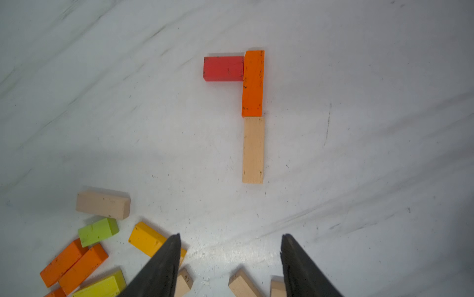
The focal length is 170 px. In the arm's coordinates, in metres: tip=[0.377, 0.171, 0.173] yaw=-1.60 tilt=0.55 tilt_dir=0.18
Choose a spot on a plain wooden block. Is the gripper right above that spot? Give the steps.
Plain wooden block: at (253, 150)
Going straight down, the gripper lands at: (245, 193)
Offset right in the image: about 0.012 m
Offset up in the image: about 0.059 m
Image right, in the arm's axes = (cos(yaw), sin(yaw)) = (cos(-1.60), sin(-1.60)) = (-0.029, -1.000)
Image up, in the arm's axes = (-sin(yaw), cos(yaw)) = (1.000, -0.029)
Move = offset right * image right + offset up * image up = 0.012 * (-0.029, -1.000) + 0.059 * (1.000, -0.029) = (0.059, -0.014) m
New position = tip + move = (0.377, 0.171) + (0.059, -0.014) = (0.436, 0.157) m
Distance to move = sqrt(0.059^2 + (-0.014)^2) = 0.061 m
Lined up (within 0.02 m)? 0.061 >= 0.02, so no
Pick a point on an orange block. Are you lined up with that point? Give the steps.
Orange block: at (253, 82)
Going straight down, the gripper lands at: (245, 193)
Offset right in the image: about 0.013 m
Offset up in the image: about 0.151 m
Image right, in the arm's axes = (cos(yaw), sin(yaw)) = (cos(-1.60), sin(-1.60)) = (-0.029, -1.000)
Image up, in the arm's axes = (-sin(yaw), cos(yaw)) = (1.000, -0.029)
Move = offset right * image right + offset up * image up = 0.013 * (-0.029, -1.000) + 0.151 * (1.000, -0.029) = (0.151, -0.017) m
New position = tip + move = (0.377, 0.171) + (0.151, -0.017) = (0.528, 0.154) m
Distance to move = sqrt(0.151^2 + (-0.017)^2) = 0.152 m
Lined up (within 0.02 m)? 0.152 >= 0.02, so no
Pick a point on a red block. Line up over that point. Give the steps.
Red block: at (223, 69)
Going straight down, the gripper lands at: (245, 193)
Offset right in the image: about -0.032 m
Offset up in the image: about 0.171 m
Image right, in the arm's axes = (cos(yaw), sin(yaw)) = (cos(-1.60), sin(-1.60)) = (-0.029, -1.000)
Image up, in the arm's axes = (-sin(yaw), cos(yaw)) = (1.000, -0.029)
Move = offset right * image right + offset up * image up = -0.032 * (-0.029, -1.000) + 0.171 * (1.000, -0.029) = (0.172, 0.027) m
New position = tip + move = (0.377, 0.171) + (0.172, 0.027) = (0.549, 0.198) m
Distance to move = sqrt(0.172^2 + 0.027^2) = 0.174 m
Lined up to begin with (within 0.02 m)? 0.174 >= 0.02, so no
